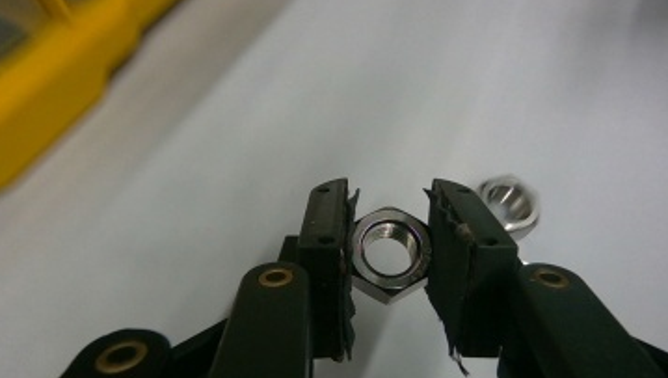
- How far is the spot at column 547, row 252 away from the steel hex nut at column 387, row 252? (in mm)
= 63
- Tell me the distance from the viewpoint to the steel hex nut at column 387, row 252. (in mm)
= 126
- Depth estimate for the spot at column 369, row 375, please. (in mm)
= 120
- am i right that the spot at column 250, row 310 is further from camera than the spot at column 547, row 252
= No.
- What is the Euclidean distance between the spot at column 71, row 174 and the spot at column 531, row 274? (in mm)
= 154
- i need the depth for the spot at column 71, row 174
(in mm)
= 150
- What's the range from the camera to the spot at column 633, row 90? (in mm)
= 185
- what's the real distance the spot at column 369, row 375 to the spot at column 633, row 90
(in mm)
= 179
